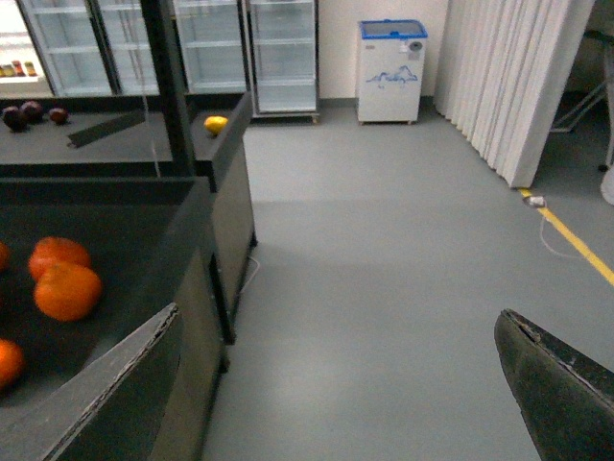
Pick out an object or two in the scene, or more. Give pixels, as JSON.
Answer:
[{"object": "small yellow fruit", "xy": [216, 124]}]

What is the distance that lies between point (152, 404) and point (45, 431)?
0.03 meters

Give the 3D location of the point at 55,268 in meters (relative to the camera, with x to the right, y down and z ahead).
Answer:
(-0.446, 0.059, 0.670)

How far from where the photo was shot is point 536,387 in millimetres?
84

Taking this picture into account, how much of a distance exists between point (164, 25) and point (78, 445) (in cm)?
92.2

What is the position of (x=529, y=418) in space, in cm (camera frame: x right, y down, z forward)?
(5.1, 4.2, 8.7)

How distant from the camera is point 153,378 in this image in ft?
0.27

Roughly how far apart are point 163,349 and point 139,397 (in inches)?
0.45

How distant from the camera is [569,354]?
7.9 centimetres

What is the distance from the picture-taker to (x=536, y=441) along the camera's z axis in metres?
0.09

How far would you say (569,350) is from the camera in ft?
0.27

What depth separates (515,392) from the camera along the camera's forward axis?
9.2 cm

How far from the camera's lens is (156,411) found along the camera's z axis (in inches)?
3.37

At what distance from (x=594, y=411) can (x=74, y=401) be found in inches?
3.69

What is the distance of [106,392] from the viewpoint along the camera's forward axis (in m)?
0.07
